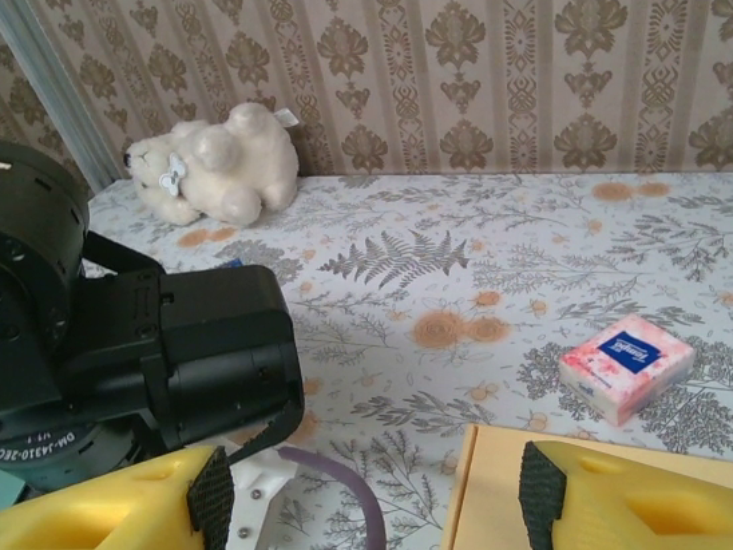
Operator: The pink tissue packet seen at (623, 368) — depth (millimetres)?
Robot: 349 millimetres
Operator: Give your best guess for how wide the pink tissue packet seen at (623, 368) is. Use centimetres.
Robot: 5.5 centimetres
